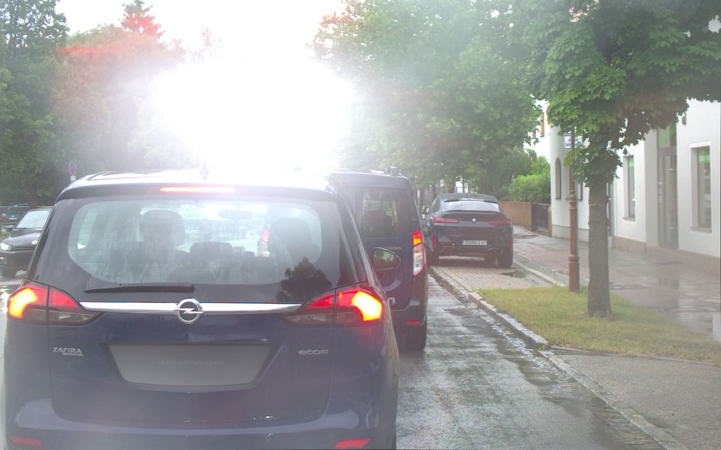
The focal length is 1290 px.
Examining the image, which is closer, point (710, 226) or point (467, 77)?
point (710, 226)

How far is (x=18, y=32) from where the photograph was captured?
44551mm

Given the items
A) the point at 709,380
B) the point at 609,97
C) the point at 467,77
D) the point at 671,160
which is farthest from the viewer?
the point at 467,77

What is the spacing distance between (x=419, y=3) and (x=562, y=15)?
26.6 metres

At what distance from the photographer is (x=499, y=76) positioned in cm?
3922

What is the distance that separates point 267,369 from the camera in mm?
5302

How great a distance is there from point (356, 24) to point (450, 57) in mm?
5393

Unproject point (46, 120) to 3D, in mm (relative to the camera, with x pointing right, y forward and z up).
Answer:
(-10315, 42553, 3279)

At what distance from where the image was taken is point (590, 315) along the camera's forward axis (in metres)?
15.3

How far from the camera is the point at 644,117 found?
1547cm

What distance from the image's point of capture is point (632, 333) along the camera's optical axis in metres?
13.8

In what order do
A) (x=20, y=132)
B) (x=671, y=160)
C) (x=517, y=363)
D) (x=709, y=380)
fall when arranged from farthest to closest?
(x=20, y=132)
(x=671, y=160)
(x=517, y=363)
(x=709, y=380)

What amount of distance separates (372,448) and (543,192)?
5331 cm

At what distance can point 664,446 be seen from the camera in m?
7.99

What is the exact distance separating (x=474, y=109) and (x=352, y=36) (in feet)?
14.8

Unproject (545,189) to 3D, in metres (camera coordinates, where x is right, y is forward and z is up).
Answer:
(8.46, 58.15, 1.40)

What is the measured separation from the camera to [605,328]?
14.1 m

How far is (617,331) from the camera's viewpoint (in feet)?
44.9

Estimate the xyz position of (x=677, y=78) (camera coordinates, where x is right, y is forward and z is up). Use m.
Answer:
(3.40, 13.67, 1.49)

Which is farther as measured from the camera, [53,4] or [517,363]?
[53,4]

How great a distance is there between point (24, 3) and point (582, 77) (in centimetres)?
3316

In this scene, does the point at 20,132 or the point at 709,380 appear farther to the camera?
the point at 20,132

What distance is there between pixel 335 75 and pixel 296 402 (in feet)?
135
